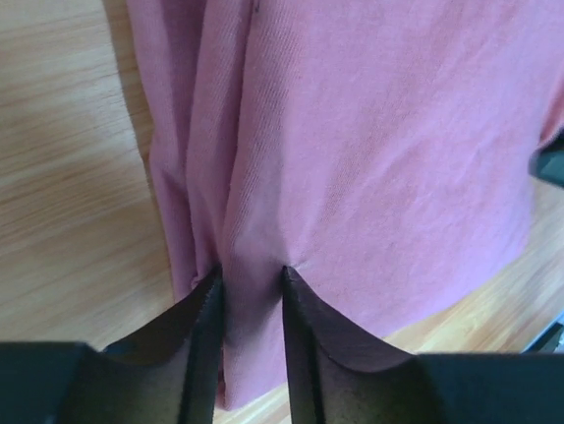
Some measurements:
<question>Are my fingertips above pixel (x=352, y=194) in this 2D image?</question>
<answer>No.</answer>
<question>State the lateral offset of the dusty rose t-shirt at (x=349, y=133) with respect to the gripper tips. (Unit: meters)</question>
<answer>Should be 0.04 meters right.</answer>
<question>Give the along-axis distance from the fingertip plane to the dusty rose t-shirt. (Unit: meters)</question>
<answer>Something like 0.05 meters.</answer>
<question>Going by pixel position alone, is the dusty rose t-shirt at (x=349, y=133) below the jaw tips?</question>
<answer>No.</answer>
